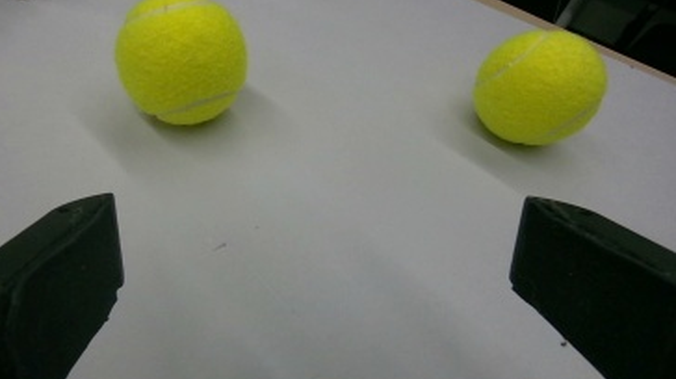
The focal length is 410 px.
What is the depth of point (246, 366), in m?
0.15
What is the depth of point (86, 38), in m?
0.27
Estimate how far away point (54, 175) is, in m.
0.19
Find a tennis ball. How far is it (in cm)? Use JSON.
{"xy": [541, 86], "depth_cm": 21.1}
